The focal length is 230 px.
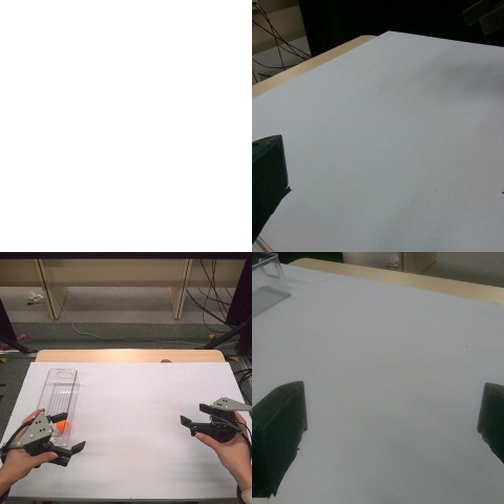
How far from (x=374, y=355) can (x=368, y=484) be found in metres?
0.157

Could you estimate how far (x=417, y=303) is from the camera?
1.200ft

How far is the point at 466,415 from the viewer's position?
220 millimetres

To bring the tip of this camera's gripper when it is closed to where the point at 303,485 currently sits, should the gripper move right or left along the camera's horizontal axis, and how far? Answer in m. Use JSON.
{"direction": "left", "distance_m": 0.068}

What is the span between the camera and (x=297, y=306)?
403 mm

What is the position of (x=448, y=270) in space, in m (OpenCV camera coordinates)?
(0.617, -0.939, 1.998)

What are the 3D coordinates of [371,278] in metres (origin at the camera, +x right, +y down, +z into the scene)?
(-0.015, -0.218, 0.500)

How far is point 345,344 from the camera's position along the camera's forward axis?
1.026 ft

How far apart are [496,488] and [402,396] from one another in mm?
114

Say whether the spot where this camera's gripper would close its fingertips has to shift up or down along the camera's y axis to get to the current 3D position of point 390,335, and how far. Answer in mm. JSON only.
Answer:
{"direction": "up", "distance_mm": 65}

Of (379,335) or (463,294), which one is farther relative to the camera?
(463,294)

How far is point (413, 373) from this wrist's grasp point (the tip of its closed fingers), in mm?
156

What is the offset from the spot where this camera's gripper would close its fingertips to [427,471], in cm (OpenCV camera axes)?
(3.5, 7.0, 7.5)

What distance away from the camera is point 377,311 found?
363 mm

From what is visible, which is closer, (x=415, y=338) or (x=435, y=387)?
(x=435, y=387)

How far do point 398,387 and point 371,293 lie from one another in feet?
0.735

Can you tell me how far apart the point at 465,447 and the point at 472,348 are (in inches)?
5.33

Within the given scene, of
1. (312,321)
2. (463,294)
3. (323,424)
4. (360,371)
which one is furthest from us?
(463,294)

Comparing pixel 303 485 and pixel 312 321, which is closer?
pixel 303 485

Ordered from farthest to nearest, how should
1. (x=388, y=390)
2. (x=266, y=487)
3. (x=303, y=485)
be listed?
1. (x=388, y=390)
2. (x=303, y=485)
3. (x=266, y=487)

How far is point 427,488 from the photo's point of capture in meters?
0.179

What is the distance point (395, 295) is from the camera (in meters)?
0.392

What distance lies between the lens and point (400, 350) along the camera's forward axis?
0.294 meters

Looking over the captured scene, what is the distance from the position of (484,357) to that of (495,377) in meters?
0.032

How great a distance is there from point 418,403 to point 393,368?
5.7 cm

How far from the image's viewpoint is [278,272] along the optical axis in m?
0.399

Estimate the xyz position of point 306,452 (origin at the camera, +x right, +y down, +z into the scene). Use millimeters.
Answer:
(-67, 69, 209)
